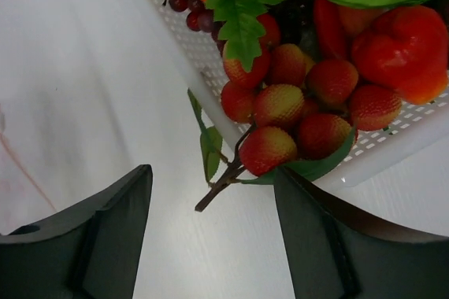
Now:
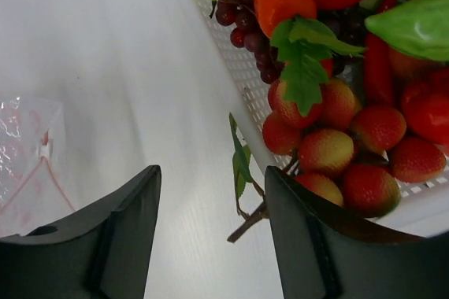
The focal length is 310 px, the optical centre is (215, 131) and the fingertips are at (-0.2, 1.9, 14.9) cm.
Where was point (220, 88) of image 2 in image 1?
[179, 68]
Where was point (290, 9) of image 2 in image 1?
out of view
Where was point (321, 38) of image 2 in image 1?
out of view
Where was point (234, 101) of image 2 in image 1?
[191, 78]
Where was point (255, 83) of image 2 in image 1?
[217, 64]
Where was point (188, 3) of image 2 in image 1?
out of view
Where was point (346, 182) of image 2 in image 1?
[299, 131]
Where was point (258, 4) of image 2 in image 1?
out of view
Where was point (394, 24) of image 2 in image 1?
out of view
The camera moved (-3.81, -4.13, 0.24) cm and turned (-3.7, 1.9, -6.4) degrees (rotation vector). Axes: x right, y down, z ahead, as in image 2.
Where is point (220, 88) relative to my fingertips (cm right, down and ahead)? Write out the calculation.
In image 1: (179, 68)
Lens distortion: small
Without the rotation = (179, 68) rotated by (3.7, -1.9, 6.4) degrees = (176, 42)
Parallax in y = 42 - 88 = -46 px
Pixels from centre = 42 - 131 = -89 px
Depth = (focal length * move down - pixels from centre * move ahead) / parallax = (310 * (-4.13) - (-89) * 0.24) / (-46) = (-1280.3 - (-21.36)) / (-46) = -1258.94 / (-46) = 27.4 cm
Right of the camera = (x - centre x) * depth / focal length = (220 - 215) * 27.4 / 310 = 0.4 cm
Down from the camera = (y - centre y) * depth / focal length = (88 - 131) * 27.4 / 310 = -3.8 cm
From the fingertips = (right, down, depth) - fingertips = (0.4, -3.8, 27.4) - (-0.2, 1.9, 14.9) = (0.6, -5.7, 12.5) cm
Between the fingers? no
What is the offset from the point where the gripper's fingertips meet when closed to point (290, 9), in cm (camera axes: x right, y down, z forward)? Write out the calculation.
In image 1: out of view, so can't triangulate
Depth by eye ≈ 20.2 cm
Right of the camera ≈ 4.9 cm
Down from the camera ≈ -8.1 cm
From the fingertips = (right, down, depth) - fingertips = (4.9, -8.1, 20.2) - (-0.2, 1.9, 14.9) = (5.1, -10.0, 5.3) cm
Between the fingers? no
